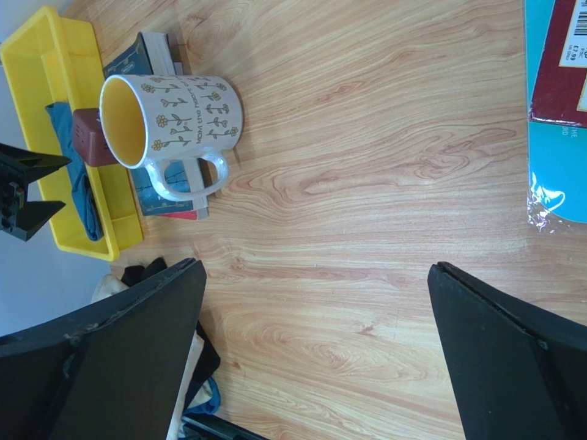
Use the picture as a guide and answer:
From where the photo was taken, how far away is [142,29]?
52.5 centimetres

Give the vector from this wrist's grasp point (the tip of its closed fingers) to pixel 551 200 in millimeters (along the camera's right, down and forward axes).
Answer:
(171, -30, 112)

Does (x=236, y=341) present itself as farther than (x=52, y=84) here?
No

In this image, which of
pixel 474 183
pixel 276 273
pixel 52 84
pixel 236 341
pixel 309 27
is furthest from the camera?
pixel 52 84

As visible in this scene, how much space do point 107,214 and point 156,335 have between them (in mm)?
563

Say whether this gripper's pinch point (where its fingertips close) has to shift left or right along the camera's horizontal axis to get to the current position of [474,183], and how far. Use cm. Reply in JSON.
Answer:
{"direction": "right", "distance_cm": 13.2}

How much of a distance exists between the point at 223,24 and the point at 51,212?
1.321 ft

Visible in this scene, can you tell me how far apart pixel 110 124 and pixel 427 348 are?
1.247 ft

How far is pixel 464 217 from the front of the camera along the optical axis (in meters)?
0.307

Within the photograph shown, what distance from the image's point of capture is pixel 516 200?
10.96 inches

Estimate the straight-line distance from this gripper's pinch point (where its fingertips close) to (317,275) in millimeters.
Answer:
286

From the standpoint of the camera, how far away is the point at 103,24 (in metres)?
0.587

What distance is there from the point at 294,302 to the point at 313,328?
0.037m

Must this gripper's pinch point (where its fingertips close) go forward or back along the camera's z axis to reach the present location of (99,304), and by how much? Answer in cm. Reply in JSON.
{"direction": "back", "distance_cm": 4.8}

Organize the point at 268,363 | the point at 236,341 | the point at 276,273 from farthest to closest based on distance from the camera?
the point at 236,341
the point at 268,363
the point at 276,273

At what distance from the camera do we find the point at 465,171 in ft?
0.977

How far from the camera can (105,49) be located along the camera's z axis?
597 mm

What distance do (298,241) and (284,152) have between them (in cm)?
9.9

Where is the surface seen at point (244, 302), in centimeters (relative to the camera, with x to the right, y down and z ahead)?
(-6.5, 11.1, 53.7)

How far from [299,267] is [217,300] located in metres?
0.186

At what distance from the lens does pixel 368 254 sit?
0.379 metres

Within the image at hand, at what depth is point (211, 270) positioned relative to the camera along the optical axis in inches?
22.31

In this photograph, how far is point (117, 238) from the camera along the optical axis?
0.633m

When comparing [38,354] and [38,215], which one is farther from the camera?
[38,215]

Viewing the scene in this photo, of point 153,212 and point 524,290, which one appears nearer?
point 524,290

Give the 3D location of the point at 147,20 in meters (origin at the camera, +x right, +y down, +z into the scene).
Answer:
(-0.186, -0.256, 0.513)

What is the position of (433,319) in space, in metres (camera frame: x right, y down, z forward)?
(0.128, 0.091, 0.350)
